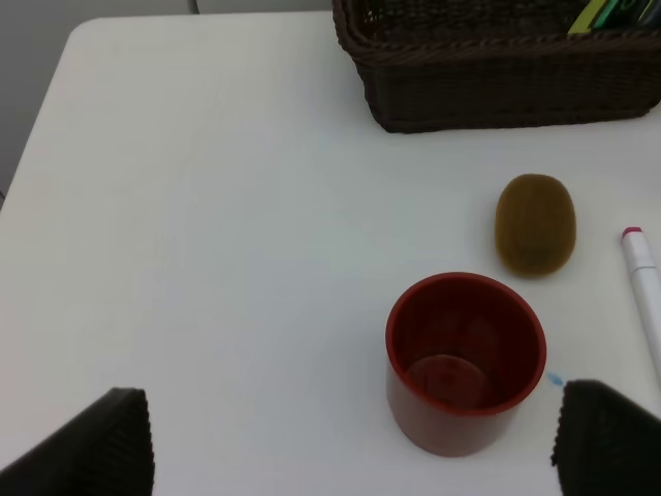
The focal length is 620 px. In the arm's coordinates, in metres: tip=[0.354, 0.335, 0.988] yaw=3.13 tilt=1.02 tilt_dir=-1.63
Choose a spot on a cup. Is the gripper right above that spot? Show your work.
Cup: at (466, 361)
Spot straight below the gripper: below the picture
Error right in the picture ~ 0.101 m
Error up in the picture ~ 0.129 m
Picture right, in the arm's axes = (cos(yaw), sin(yaw)) = (cos(3.13), sin(3.13)) = (-1.000, 0.012)
Picture up, in the arm's axes = (-sin(yaw), cos(yaw)) = (-0.012, -1.000)
Move = error right * picture right + error up * picture up = 0.101 * (-1.000, 0.012) + 0.129 * (-0.012, -1.000) = (-0.103, -0.128) m
New position = tip + move = (0.354, 0.335) + (-0.103, -0.128) = (0.251, 0.207) m
Distance to move = sqrt((-0.103)**2 + (-0.128)**2) = 0.164 m
Lined up (within 0.02 m)? 0.164 >= 0.02, so no
